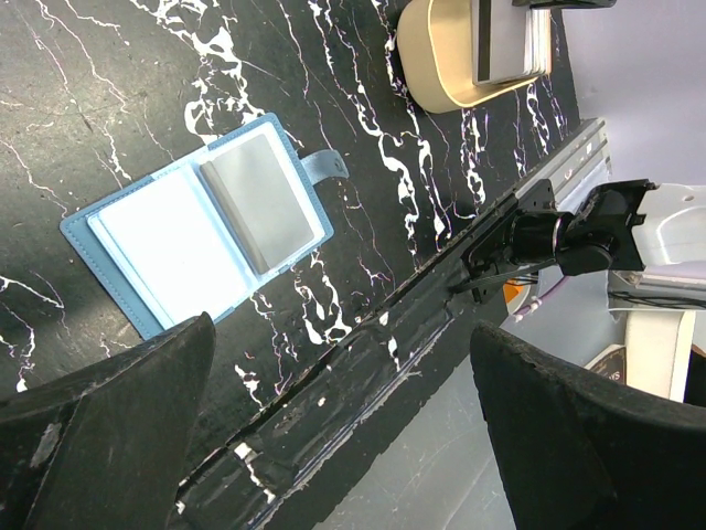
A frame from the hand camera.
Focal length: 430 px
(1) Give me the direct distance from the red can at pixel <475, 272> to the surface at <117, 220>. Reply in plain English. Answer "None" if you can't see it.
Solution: None
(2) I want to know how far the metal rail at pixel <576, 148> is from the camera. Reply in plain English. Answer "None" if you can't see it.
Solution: The range from the camera to the metal rail at pixel <576, 148> is 62.0 centimetres.
